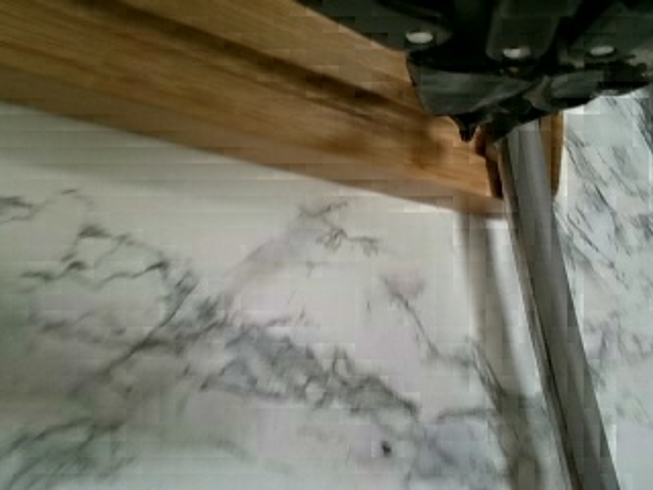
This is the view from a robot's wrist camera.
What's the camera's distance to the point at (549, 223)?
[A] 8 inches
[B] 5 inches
[A]
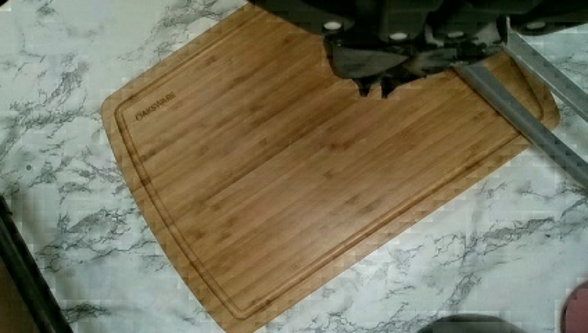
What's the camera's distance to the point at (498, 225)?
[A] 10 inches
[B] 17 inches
[B]
